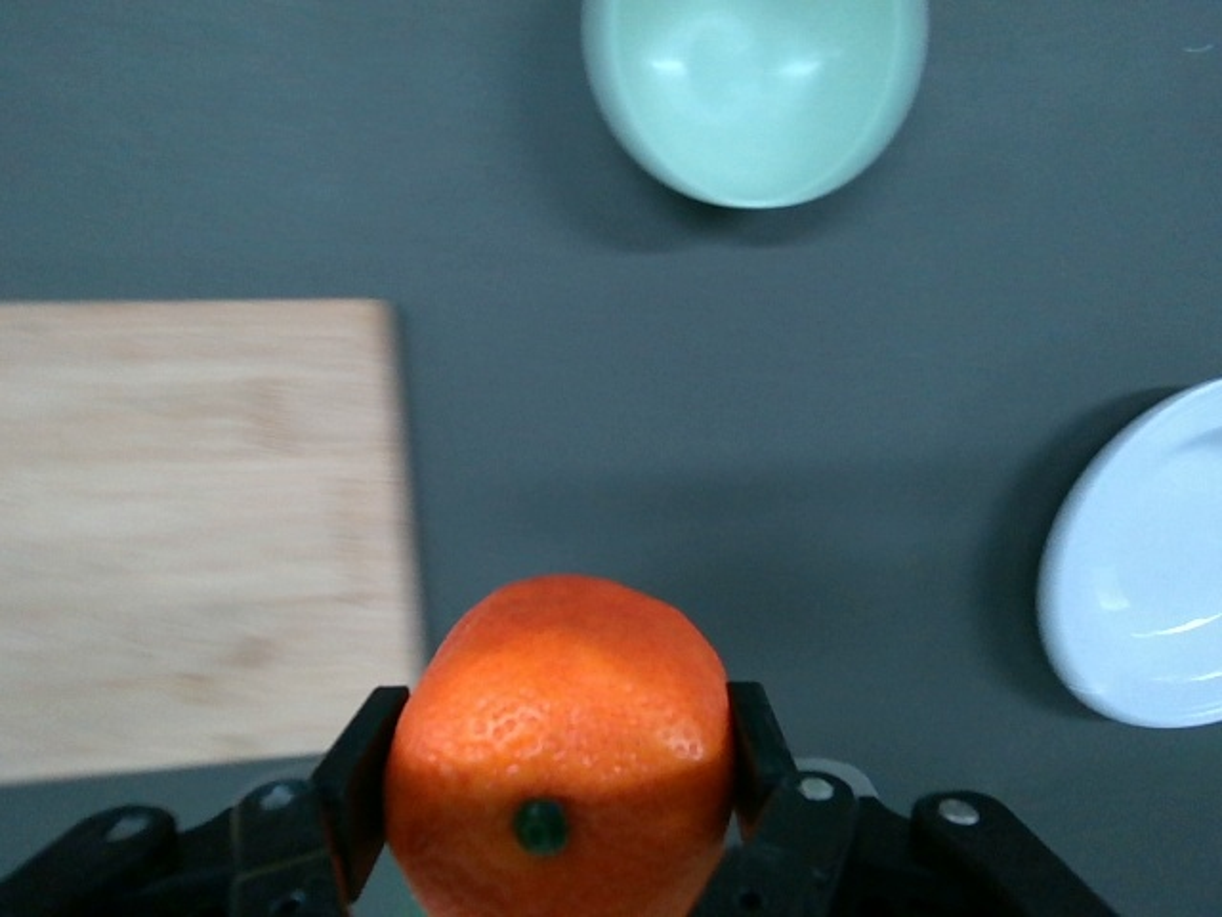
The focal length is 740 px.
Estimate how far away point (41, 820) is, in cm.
39.5
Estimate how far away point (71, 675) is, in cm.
36.7
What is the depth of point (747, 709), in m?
0.142
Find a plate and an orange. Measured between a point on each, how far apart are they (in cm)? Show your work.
Plate: pixel (1131, 572), depth ≈ 45.1 cm
Orange: pixel (562, 763), depth ≈ 11.9 cm
Offset in the image plane ≈ 32.6 cm
Depth offset = 45.1 − 11.9 = 33.2 cm
Total distance = √(offset in the image plane² + depth offset²) = √(32.6² + 33.2²) = 46.5 cm
